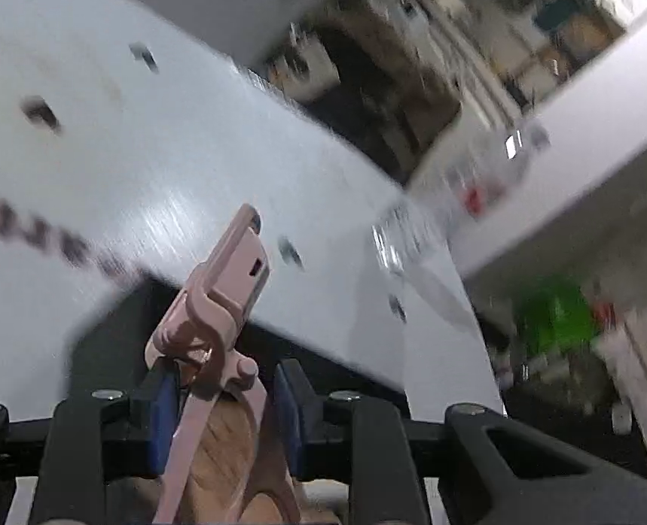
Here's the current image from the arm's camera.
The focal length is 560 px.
Tell me how far into the scene pixel (328, 247) sits, measured from the camera.
=> 542 mm
Which is closer to where the photo was taken from, pixel (307, 411) or pixel (361, 378)?
=> pixel (307, 411)
How far from the camera would you say pixel (390, 47) is?
=> 1174 mm
Pixel (622, 455) is how far from the camera?
=> 1383 mm
